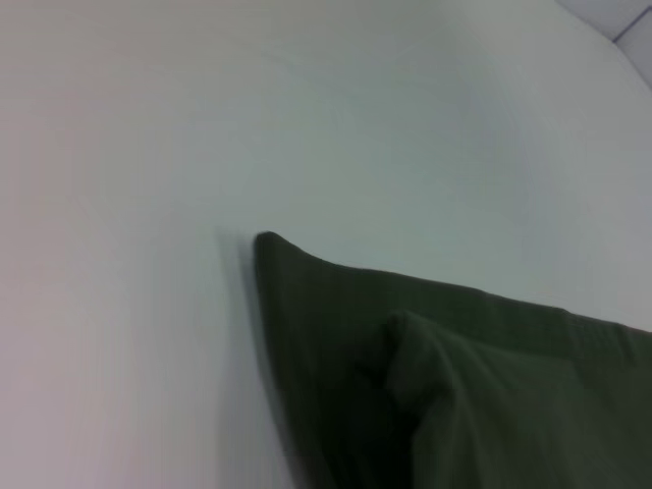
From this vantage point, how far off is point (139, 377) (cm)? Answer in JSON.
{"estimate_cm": 18.7}
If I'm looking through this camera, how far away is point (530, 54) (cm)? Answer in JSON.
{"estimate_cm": 71.3}
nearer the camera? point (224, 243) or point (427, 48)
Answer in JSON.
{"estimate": "point (224, 243)"}
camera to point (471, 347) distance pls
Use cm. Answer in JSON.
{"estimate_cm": 28.5}
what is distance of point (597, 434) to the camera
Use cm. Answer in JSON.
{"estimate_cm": 31.1}
